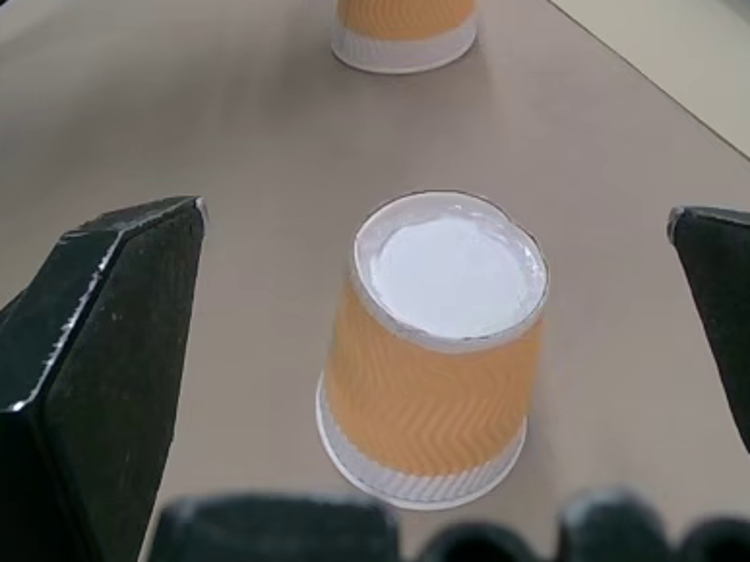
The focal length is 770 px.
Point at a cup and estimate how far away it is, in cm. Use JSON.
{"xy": [435, 355], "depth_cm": 19.6}
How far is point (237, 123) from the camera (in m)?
0.357
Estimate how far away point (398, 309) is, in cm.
19.7
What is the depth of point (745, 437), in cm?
8.6
